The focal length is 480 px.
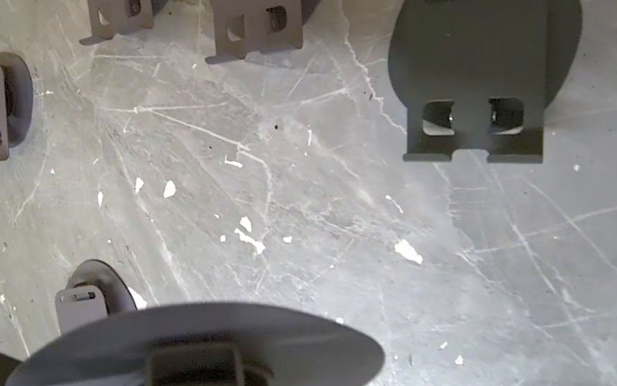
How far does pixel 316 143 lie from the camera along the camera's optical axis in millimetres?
302

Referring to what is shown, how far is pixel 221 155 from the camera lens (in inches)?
12.73

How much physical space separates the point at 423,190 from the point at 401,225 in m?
0.02

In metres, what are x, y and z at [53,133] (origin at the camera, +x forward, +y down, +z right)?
(0.376, -0.048, -0.218)

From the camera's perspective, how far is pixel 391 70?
284 millimetres

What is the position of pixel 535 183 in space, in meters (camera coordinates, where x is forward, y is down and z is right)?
(0.269, -0.005, 0.106)

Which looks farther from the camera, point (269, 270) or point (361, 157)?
point (269, 270)

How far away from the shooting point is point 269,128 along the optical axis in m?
0.31

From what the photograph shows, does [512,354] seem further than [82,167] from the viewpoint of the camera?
No

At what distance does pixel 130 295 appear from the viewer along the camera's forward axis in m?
0.36

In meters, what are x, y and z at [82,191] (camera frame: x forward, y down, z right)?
(0.370, 0.000, -0.187)

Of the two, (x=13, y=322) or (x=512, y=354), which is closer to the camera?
(x=512, y=354)

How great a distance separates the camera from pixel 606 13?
25.3cm

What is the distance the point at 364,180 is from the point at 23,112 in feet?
1.00

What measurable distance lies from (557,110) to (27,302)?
16.61 inches

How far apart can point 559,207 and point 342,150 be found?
0.351 ft

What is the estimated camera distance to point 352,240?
0.30 meters

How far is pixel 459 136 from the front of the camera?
262 millimetres

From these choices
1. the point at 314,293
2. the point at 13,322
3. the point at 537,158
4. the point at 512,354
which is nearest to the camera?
the point at 537,158

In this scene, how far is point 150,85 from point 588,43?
0.26 metres

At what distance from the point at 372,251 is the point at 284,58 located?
120mm

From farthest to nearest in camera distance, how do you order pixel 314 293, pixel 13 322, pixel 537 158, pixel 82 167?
pixel 13 322
pixel 82 167
pixel 314 293
pixel 537 158

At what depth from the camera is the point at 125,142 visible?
1.150 feet
